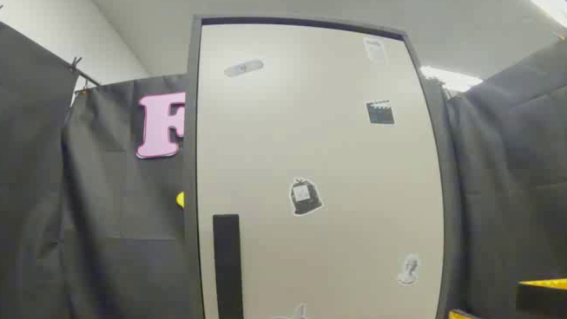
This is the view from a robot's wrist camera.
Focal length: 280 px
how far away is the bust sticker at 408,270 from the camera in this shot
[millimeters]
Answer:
368 millimeters from the camera.
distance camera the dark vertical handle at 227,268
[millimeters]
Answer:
326 millimeters or so.
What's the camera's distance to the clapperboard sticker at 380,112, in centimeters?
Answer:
The depth is 42.5 centimeters.
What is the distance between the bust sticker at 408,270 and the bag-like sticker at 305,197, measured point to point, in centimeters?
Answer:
That's roughly 21.2 centimeters.
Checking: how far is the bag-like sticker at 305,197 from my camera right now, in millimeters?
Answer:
It's roughly 372 millimeters from the lens.
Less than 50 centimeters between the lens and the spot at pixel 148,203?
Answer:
No
